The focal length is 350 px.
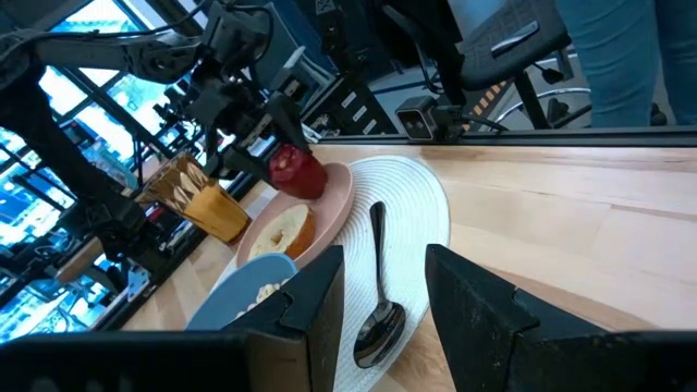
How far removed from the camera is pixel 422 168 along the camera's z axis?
430 mm

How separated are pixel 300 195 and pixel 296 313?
1.441 feet

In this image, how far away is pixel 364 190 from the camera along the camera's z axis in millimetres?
478

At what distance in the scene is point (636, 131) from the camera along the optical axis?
0.28 meters

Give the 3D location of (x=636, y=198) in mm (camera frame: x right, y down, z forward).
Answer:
(197, -1, 242)

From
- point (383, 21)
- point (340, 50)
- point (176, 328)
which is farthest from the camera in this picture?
point (383, 21)

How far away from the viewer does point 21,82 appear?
484mm

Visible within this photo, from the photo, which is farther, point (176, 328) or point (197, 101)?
point (176, 328)

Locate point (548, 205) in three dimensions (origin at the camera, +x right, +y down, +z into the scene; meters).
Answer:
(0.157, 0.004, 0.279)

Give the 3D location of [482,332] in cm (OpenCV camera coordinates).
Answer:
(2.6, 2.6, 6.9)

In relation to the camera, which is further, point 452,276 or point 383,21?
point 383,21

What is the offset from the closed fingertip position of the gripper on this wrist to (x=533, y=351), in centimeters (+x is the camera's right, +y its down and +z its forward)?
(1.8, 0.4, -5.6)

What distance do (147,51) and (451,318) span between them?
0.50m

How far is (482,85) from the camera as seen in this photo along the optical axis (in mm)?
1319

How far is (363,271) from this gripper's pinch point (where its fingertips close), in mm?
251

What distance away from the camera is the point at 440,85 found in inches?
59.09

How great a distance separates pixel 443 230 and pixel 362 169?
220mm

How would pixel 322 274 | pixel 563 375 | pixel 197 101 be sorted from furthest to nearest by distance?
pixel 197 101 → pixel 322 274 → pixel 563 375

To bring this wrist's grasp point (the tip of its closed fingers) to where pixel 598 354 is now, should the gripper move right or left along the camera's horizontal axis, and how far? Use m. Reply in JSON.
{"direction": "right", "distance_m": 0.019}

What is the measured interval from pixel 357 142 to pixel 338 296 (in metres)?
0.55

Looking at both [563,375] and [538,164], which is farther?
[538,164]

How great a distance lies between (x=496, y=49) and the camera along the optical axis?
1.32 meters

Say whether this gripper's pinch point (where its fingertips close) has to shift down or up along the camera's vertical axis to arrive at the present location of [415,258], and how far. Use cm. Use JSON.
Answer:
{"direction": "down", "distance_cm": 3.5}

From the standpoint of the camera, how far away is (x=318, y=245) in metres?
0.41

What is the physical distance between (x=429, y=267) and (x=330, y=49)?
0.88 metres

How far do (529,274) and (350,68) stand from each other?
2.589 ft

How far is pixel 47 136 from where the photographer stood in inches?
20.92
